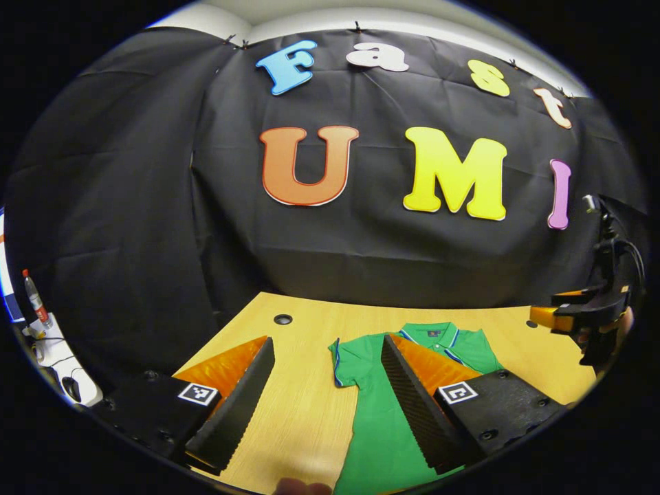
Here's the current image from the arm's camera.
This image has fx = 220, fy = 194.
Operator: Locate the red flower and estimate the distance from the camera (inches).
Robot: No red flower in view, so I can't say.
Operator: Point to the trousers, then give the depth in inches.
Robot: The camera can't see the trousers from here.
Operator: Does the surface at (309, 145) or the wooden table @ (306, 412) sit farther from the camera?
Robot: Between the wooden table @ (306, 412) and the surface at (309, 145), the one that lies farther from the camera is the surface at (309, 145).
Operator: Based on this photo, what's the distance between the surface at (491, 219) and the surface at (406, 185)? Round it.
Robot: Measured point to point, the surface at (491, 219) and the surface at (406, 185) are 12 inches apart.
